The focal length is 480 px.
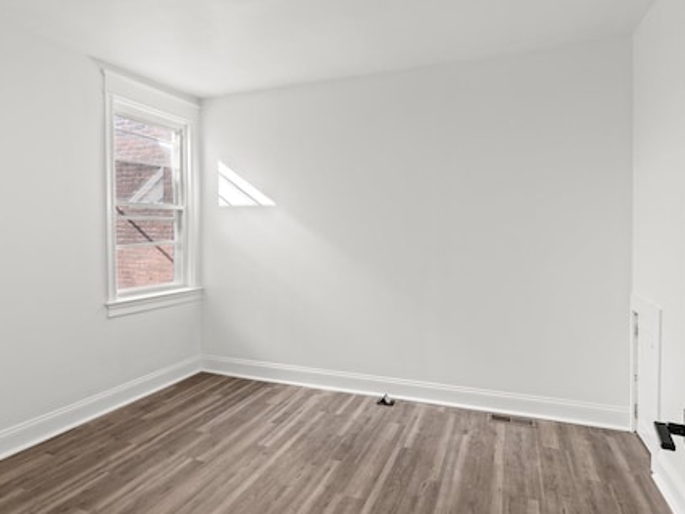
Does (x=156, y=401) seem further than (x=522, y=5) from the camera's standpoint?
Yes

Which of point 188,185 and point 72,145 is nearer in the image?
point 72,145

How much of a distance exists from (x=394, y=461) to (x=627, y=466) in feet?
4.23

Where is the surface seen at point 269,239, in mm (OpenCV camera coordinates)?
(-661, -162, 4261)

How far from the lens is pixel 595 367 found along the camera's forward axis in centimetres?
347

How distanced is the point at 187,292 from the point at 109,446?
1608 millimetres

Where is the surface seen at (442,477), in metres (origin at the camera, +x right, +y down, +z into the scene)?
(0.53, 1.18, 2.70)

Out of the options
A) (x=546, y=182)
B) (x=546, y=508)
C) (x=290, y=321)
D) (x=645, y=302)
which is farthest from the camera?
(x=290, y=321)

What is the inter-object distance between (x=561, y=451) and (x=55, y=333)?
10.7ft

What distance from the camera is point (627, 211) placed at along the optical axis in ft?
11.0

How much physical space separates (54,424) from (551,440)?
320cm

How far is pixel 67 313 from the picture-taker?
10.3 ft

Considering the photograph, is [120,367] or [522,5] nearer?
[522,5]

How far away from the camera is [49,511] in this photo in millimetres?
2225

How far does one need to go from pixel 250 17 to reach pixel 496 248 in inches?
90.7

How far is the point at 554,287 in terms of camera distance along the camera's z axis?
11.6 ft

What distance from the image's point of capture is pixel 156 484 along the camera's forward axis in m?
2.51

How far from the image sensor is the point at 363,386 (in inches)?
158

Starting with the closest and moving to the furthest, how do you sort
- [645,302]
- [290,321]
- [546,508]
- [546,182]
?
[546,508] < [645,302] < [546,182] < [290,321]

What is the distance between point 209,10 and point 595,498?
326 centimetres

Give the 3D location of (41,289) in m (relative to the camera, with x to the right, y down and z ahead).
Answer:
(-1.94, 0.21, 2.97)

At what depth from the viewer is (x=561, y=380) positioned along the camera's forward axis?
3541 mm

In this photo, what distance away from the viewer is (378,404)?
12.4ft
